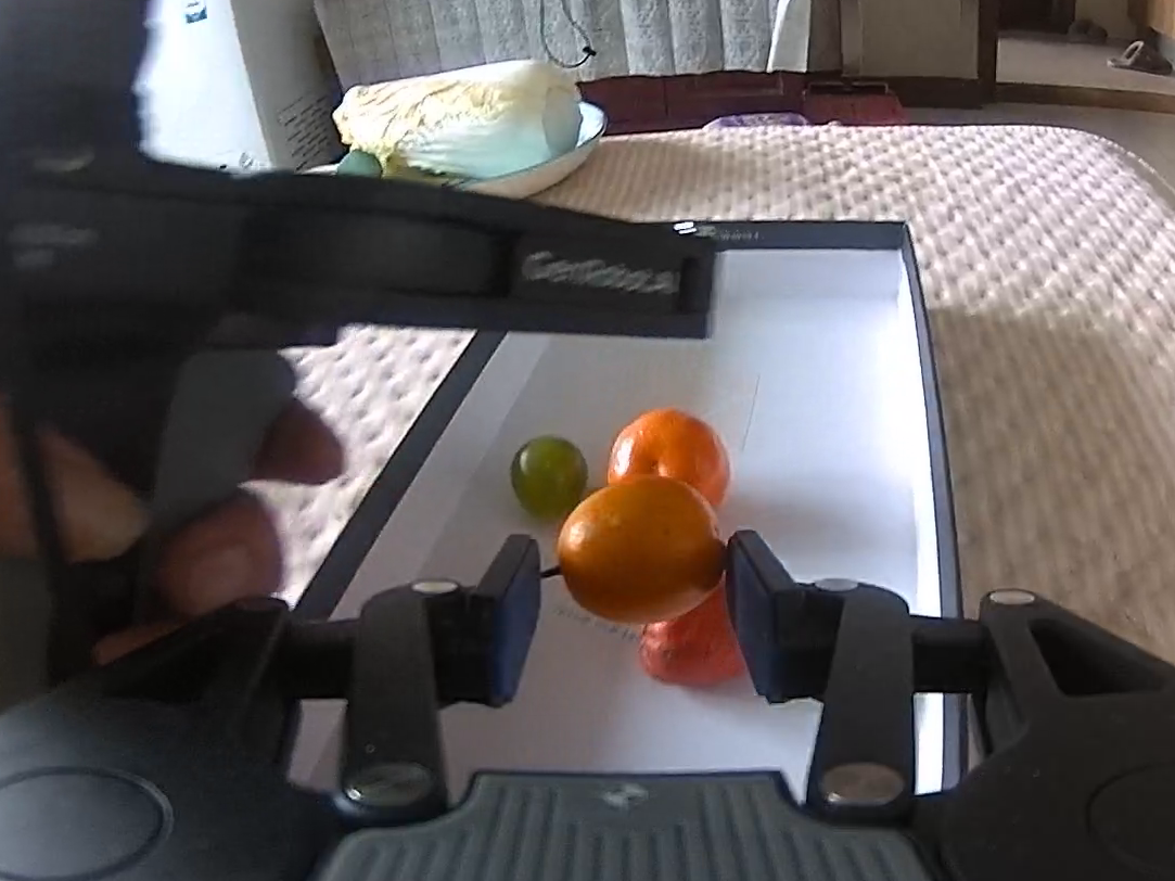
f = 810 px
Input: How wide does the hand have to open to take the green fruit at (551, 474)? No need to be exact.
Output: Maybe 3 cm.
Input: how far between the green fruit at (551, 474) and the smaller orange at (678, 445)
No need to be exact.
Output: They're about 5 cm apart.
